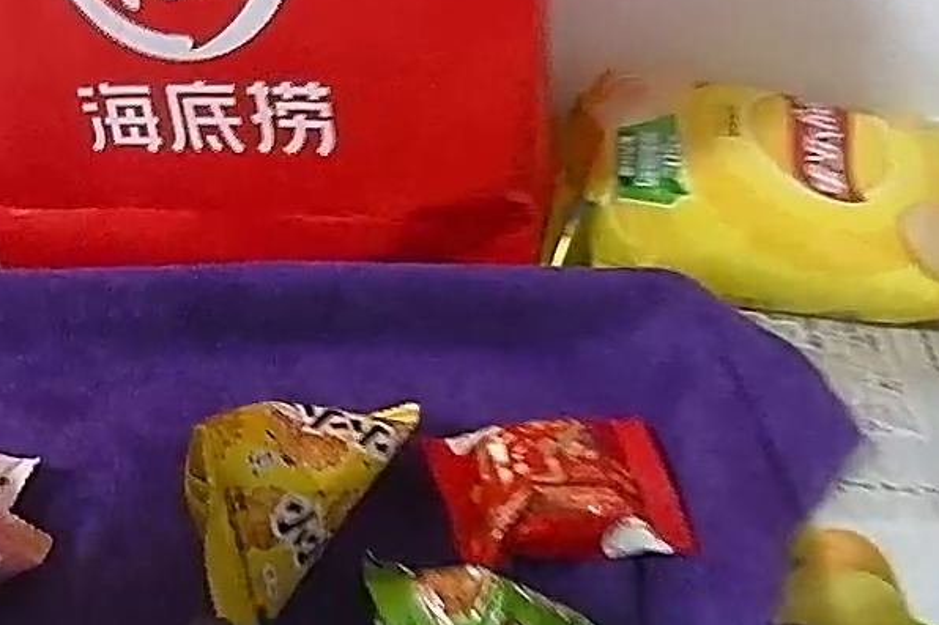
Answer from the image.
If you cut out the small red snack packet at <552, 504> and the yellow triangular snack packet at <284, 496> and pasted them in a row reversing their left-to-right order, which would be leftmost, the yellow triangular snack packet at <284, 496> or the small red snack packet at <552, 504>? the small red snack packet
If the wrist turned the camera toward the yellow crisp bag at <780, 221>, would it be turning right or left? right
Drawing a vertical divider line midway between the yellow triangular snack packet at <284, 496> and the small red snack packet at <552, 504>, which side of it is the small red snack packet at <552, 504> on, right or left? right
